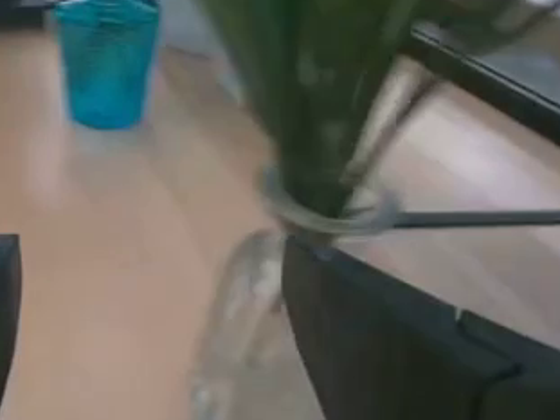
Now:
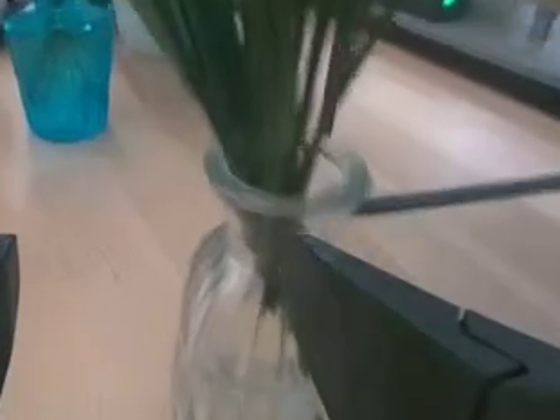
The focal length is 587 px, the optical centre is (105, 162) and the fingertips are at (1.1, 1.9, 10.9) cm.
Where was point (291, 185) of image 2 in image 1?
[334, 207]
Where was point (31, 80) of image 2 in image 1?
[76, 67]
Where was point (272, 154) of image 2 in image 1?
[323, 177]
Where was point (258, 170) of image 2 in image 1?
[307, 190]
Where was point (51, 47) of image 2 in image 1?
[97, 38]
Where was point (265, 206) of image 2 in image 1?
[309, 222]
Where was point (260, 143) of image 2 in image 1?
[314, 167]
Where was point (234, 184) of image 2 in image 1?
[285, 201]
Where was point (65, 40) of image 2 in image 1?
[112, 32]
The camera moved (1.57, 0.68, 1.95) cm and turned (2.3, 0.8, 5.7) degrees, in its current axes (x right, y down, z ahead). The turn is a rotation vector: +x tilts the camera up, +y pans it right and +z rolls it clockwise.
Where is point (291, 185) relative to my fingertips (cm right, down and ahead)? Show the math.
Match in image 1: (334, 207)
Lens distortion: small
Corrected for the turn = (334, 207) rotated by (-2.3, -0.8, -5.7) degrees = (330, 208)
Parallax in x = 330 - 291 = 39 px
Pixels from centre = 330 - 105 = 225 px
Depth = (focal length · move right - pixels from centre · move ahead) / parallax = (587 · 1.57 - 225 · 1.95) / 39 = (921.59 - 438.75) / 39 = 482.84 / 39 = 12.4 cm
Right of the camera = (x - centre x) · depth / focal length = (291 - 105) · 12.4 / 587 = 3.9 cm
Down from the camera = (y - centre y) · depth / focal length = (185 - 162) · 12.4 / 587 = 0.5 cm
Offset = (right, down, depth) - fingertips = (3.9, 0.5, 12.4) - (1.1, 1.9, 10.9) = (2.8, -1.4, 1.5) cm
Between the fingers? no
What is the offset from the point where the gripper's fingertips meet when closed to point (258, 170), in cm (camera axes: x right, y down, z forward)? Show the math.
Match in image 1: (307, 190)
Lens distortion: small
Corrected for the turn = (307, 190) rotated by (-2.3, -0.8, -5.7) degrees = (301, 194)
Parallax in x = 301 - 258 = 43 px
Pixels from centre = 301 - 105 = 196 px
Depth = (focal length · move right - pixels from centre · move ahead) / parallax = (587 · 1.57 - 196 · 1.95) / 43 = (921.59 - 382.2) / 43 = 539.39 / 43 = 12.5 cm
Right of the camera = (x - centre x) · depth / focal length = (258 - 105) · 12.5 / 587 = 3.3 cm
Down from the camera = (y - centre y) · depth / focal length = (170 - 162) · 12.5 / 587 = 0.2 cm
Offset = (right, down, depth) - fingertips = (3.3, 0.2, 12.5) - (1.1, 1.9, 10.9) = (2.2, -1.7, 1.6) cm
Between the fingers? no
